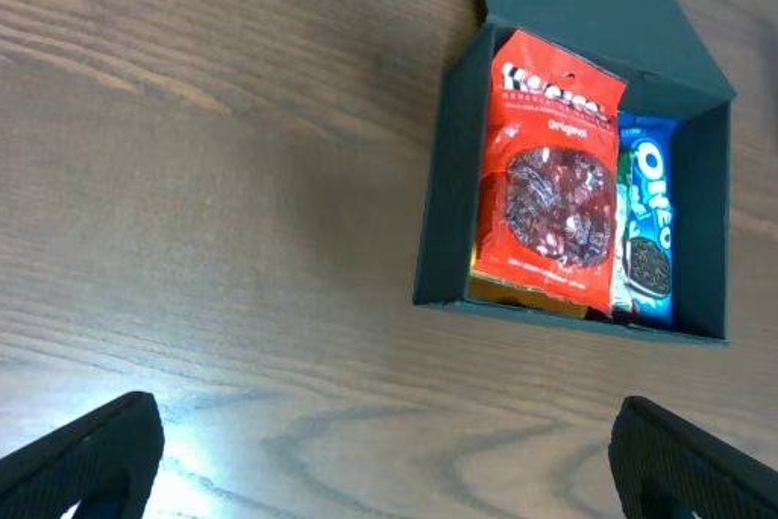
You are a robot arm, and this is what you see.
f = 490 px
### Should you shift left or right to be lined up with the dark lid seen at (610,15)?
right

### How far do the fingertips need to slide left or right to match up with the blue packet seen at (643,131) (centimetres)? No need to be exact. Say it as you would aloud.
right by twenty-one centimetres

### Forward distance along the approach axis, fingertips to the blue packet seen at (643,131) (centimetres)? No need to be exact. Say it as you would aloud.
thirty-two centimetres

